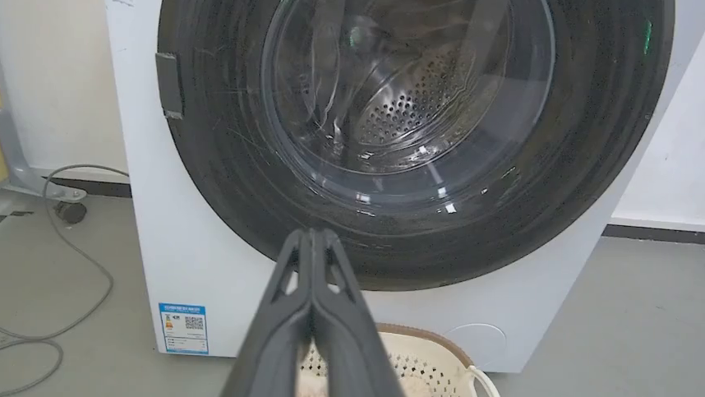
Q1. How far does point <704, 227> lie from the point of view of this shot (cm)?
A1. 123.1 cm

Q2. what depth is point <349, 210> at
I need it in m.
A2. 0.517 m

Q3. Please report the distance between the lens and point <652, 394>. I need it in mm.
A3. 740 mm

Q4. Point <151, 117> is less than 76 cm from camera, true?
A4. yes

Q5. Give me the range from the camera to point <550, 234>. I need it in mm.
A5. 498 mm

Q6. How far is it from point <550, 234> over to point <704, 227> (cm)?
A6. 109.4 cm

